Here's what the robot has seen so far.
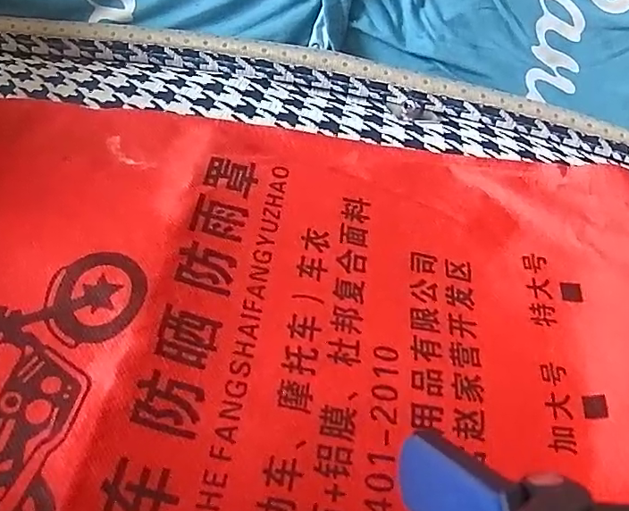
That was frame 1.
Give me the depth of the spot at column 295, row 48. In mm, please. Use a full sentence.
The distance from the camera to the spot at column 295, row 48 is 421 millimeters.

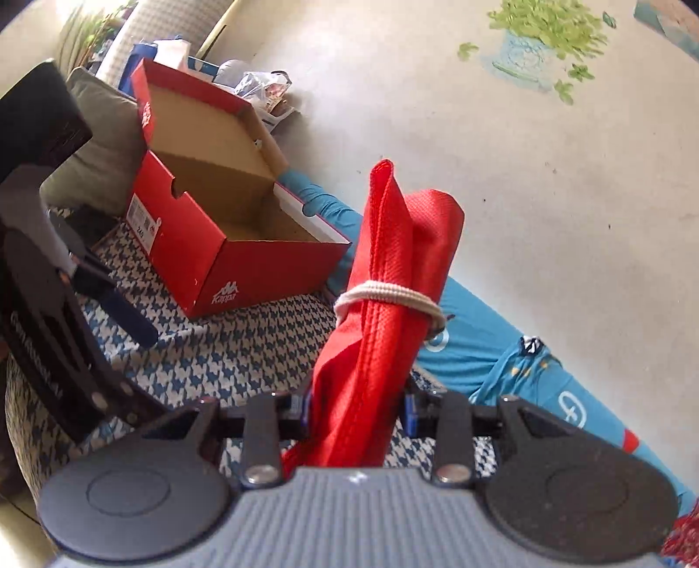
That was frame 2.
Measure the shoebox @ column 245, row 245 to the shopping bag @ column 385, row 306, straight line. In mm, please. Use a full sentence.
The distance from the shoebox @ column 245, row 245 to the shopping bag @ column 385, row 306 is 283 millimeters.

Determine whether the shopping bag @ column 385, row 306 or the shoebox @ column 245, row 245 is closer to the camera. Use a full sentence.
Of the shoebox @ column 245, row 245 and the shopping bag @ column 385, row 306, the one nearer the lens is the shopping bag.

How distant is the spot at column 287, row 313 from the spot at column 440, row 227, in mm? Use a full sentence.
The Euclidean distance from the spot at column 440, row 227 to the spot at column 287, row 313 measures 415 millimeters.

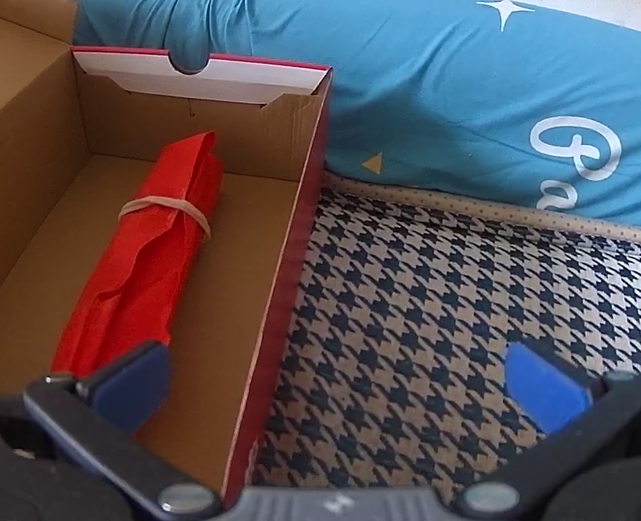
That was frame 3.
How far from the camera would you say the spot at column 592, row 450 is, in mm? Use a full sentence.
The estimated depth of the spot at column 592, row 450 from the camera is 64 millimeters.

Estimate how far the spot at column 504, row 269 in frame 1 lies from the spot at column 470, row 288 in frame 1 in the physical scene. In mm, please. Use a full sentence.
As the crow flies, the spot at column 470, row 288 in frame 1 to the spot at column 504, row 269 in frame 1 is 23 millimeters.

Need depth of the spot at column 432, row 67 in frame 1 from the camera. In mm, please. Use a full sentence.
The camera is separated from the spot at column 432, row 67 in frame 1 by 437 millimeters.

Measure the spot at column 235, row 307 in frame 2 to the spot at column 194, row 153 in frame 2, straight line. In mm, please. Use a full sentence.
The estimated distance from the spot at column 194, row 153 in frame 2 to the spot at column 235, row 307 in frame 2 is 276 millimeters.

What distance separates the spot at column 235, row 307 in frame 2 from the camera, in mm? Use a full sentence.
Along the camera's viewing axis, the spot at column 235, row 307 in frame 2 is 436 millimeters out.

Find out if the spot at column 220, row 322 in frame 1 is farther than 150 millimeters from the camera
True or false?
True.

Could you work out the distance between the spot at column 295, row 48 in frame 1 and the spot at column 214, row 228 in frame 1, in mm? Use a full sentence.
The distance of the spot at column 295, row 48 in frame 1 from the spot at column 214, row 228 in frame 1 is about 182 millimeters.

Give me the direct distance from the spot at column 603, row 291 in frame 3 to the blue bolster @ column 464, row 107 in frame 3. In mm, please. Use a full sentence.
In the real scene, the spot at column 603, row 291 in frame 3 and the blue bolster @ column 464, row 107 in frame 3 are separated by 193 millimeters, point to point.

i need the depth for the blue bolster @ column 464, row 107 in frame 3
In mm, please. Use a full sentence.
The camera is separated from the blue bolster @ column 464, row 107 in frame 3 by 412 millimeters.

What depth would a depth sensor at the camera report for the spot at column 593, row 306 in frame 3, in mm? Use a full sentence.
The spot at column 593, row 306 in frame 3 sits 369 millimeters from the camera.

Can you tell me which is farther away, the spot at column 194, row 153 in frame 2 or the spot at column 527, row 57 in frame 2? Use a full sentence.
Depth comparison of the spot at column 194, row 153 in frame 2 and the spot at column 527, row 57 in frame 2: the farther is the spot at column 527, row 57 in frame 2.

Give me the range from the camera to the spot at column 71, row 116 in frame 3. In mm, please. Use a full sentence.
The camera sees the spot at column 71, row 116 in frame 3 at a depth of 426 millimeters.

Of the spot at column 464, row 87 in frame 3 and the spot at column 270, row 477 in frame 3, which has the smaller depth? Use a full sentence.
In the depth comparison of the spot at column 464, row 87 in frame 3 and the spot at column 270, row 477 in frame 3, the closer one is the spot at column 270, row 477 in frame 3.

